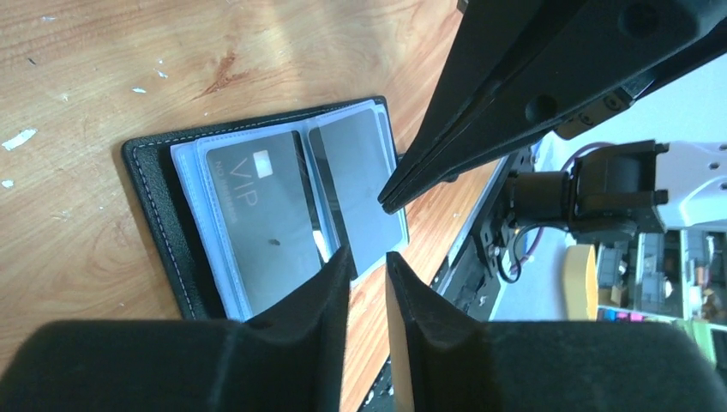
Reading the photo right to left like a line of Arabic text, do you come to the card holder at (145, 150) after or before the photo's centre?
After
Is more or less of the card holder at (145, 150) found on the photo's left half than on its right half?
More
